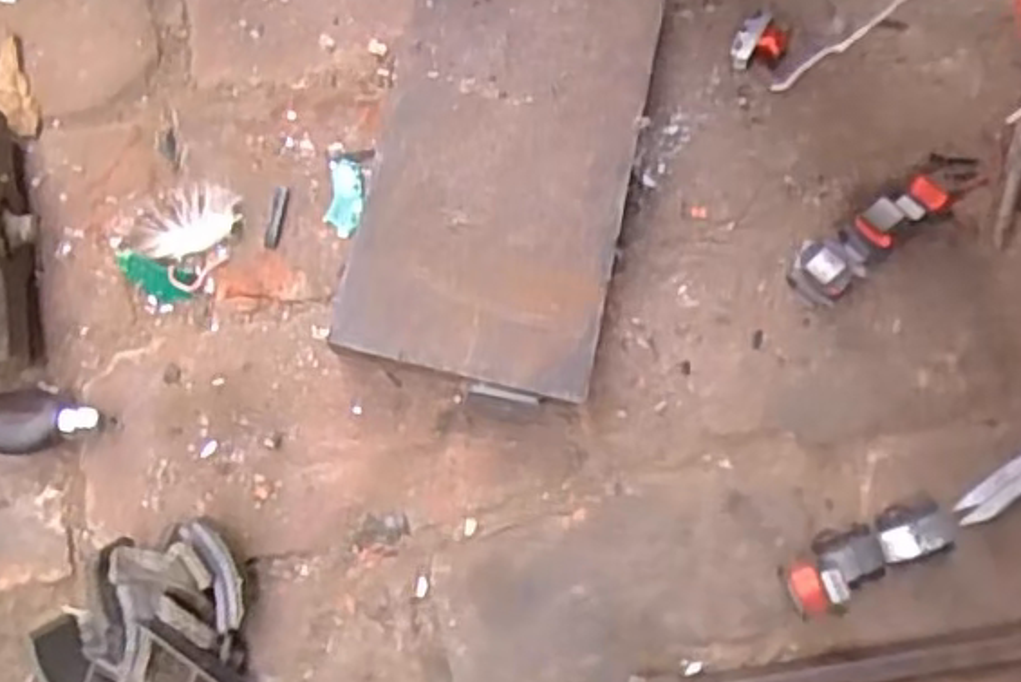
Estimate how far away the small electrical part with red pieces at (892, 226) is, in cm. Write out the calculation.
Endpoints: (797, 290), (970, 157)
Physical size ~ 11.0 cm
Apparent size = sqrt((970 - 797)**2 + (290 - 157)**2) = 218 px
Focal length ~ 1020 px
Depth = focal length * physical size / apparent size = 1020 * 11.0 / 218 = 51.5 cm
